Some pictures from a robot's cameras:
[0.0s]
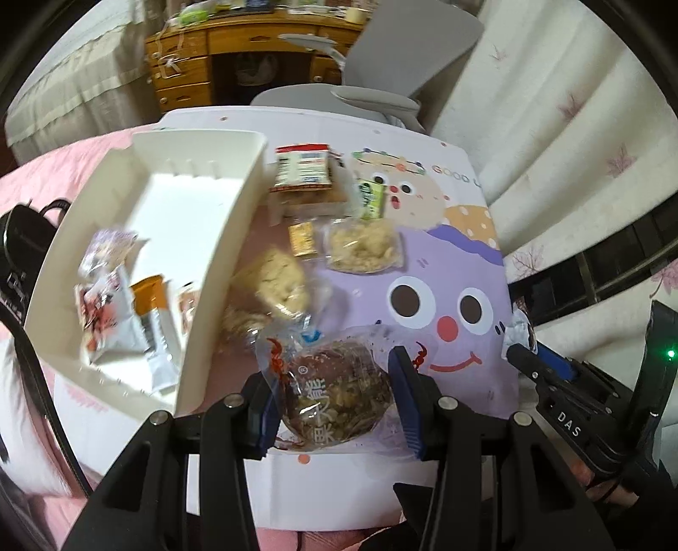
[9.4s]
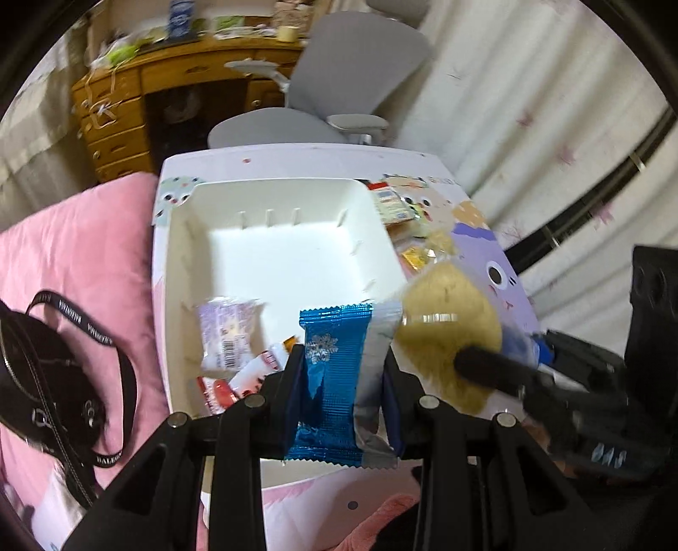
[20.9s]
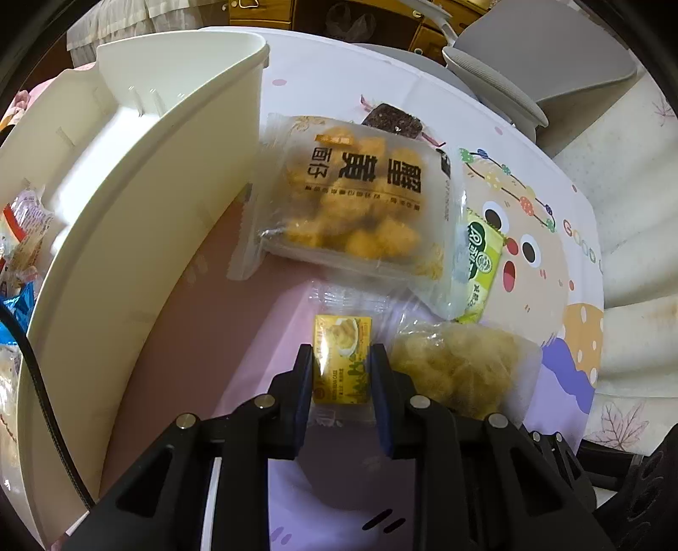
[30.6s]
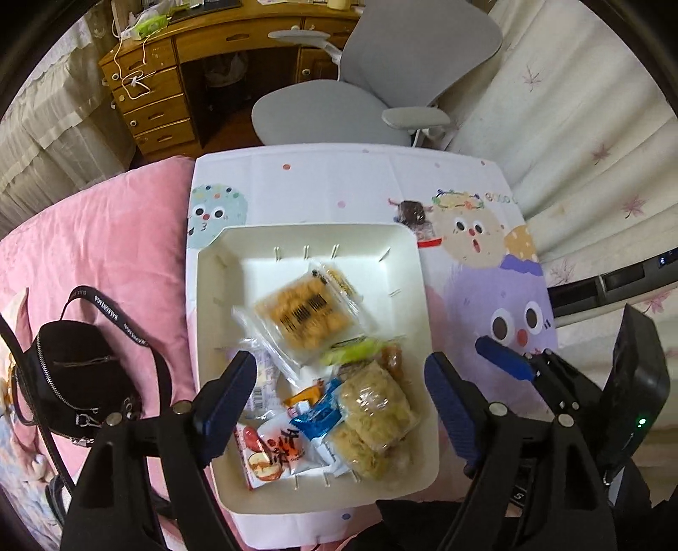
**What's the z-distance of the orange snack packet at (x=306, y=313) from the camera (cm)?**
Depth: 28.7 centimeters.

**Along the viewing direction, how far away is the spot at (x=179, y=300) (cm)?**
Roughly 44.6 centimeters from the viewpoint.

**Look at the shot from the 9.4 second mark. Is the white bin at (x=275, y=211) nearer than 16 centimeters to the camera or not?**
no

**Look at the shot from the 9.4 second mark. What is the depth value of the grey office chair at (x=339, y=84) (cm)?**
The depth is 70.5 centimeters.

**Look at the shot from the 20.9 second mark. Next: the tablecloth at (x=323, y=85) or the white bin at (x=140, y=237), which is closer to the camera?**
Going with the white bin.

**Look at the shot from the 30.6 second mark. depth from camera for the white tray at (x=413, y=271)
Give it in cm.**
Depth: 29.9 centimeters.

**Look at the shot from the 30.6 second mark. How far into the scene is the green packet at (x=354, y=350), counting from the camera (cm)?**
The green packet at (x=354, y=350) sits about 29.4 centimeters away.

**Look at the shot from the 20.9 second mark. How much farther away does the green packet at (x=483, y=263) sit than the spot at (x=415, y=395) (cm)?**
About 5.9 centimeters further away.

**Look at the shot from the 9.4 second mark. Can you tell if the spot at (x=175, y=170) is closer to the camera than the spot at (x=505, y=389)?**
no

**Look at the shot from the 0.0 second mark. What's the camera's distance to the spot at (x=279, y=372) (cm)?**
9.3 centimeters from the camera.

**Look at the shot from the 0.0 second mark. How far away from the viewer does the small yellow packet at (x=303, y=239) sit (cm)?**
The depth is 29.5 centimeters.

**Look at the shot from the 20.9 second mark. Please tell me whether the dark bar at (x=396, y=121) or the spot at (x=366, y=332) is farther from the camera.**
The dark bar at (x=396, y=121) sits farther back.

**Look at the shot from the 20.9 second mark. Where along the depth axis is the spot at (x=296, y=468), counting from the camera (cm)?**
Estimated at 11.7 centimeters.

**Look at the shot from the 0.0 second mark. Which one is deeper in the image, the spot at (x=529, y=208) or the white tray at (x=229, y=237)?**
The spot at (x=529, y=208), by depth.

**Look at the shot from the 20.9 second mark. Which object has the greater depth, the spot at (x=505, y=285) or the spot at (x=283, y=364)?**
I'd go with the spot at (x=505, y=285).

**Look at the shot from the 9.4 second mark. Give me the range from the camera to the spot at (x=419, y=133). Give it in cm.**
Maybe 66.3 centimeters.

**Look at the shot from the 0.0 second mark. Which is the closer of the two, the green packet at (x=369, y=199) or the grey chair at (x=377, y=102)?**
The green packet, by the look of it.

